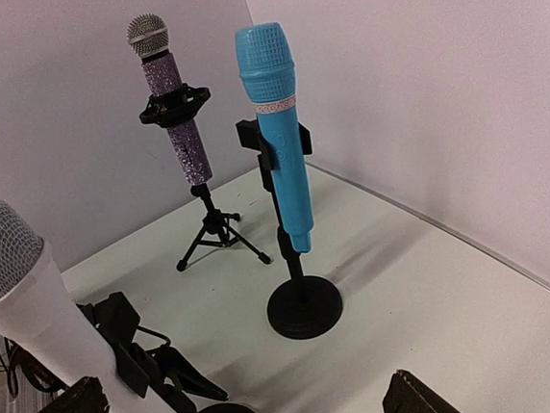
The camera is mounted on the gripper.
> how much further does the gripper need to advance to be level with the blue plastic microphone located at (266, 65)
~198 millimetres
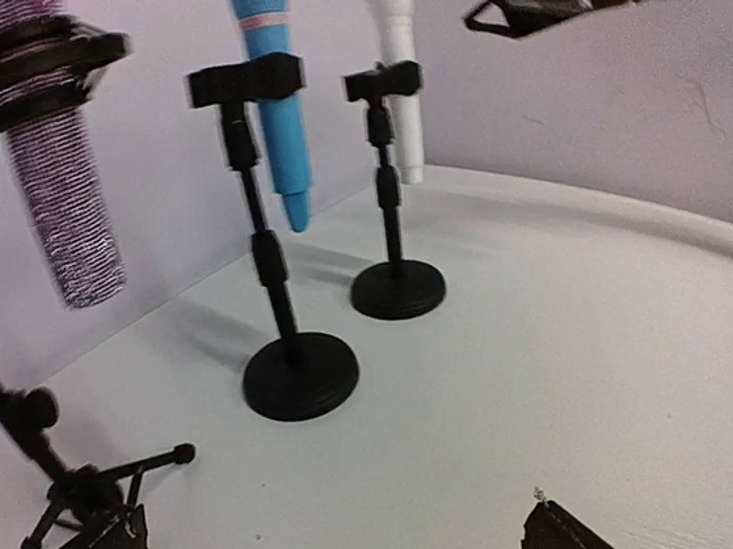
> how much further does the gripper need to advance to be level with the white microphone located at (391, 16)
~372 millimetres
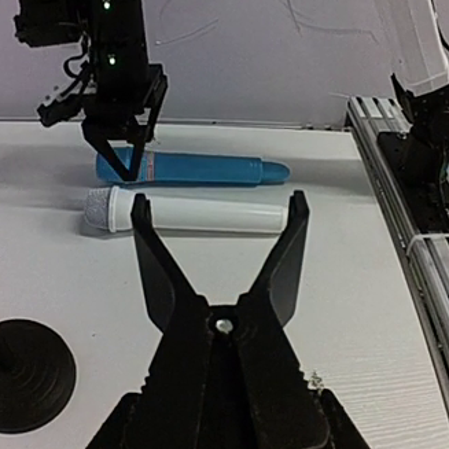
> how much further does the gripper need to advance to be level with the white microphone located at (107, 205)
~356 millimetres
